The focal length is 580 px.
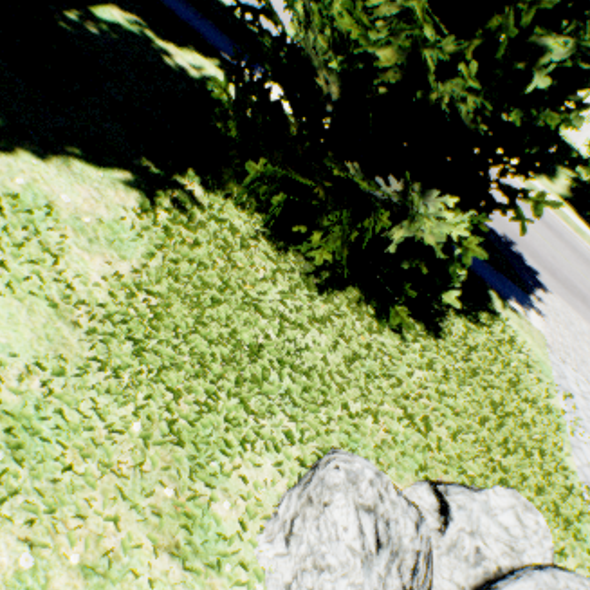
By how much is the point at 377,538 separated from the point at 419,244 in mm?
4175

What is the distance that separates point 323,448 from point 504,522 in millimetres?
2046

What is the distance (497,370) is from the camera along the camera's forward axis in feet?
31.2

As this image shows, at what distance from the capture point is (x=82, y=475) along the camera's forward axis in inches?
156

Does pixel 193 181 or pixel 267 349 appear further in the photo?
pixel 193 181

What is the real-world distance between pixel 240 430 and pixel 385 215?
304cm

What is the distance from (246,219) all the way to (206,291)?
1.90 metres

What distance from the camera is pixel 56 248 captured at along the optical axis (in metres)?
5.34

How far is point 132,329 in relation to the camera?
5200 millimetres

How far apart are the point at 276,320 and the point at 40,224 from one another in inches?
106

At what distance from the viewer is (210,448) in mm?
4795

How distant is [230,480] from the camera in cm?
473

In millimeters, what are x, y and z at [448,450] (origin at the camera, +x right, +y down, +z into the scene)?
(1915, 1968, 7078)

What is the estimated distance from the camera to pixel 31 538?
3.47 meters

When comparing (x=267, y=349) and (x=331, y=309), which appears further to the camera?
(x=331, y=309)

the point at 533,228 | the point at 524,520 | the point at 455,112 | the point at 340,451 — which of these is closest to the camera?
the point at 340,451

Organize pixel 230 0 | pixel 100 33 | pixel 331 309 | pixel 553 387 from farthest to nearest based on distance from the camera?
pixel 230 0 → pixel 553 387 → pixel 100 33 → pixel 331 309

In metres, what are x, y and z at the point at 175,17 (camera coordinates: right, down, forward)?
(-2.17, -4.96, 11.04)

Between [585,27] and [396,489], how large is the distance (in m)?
25.3

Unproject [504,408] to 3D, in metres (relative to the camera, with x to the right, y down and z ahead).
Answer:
(3.28, 1.82, 8.96)

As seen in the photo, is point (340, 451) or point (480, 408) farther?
point (480, 408)

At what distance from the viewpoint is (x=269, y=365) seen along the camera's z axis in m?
6.00

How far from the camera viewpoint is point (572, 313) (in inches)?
604
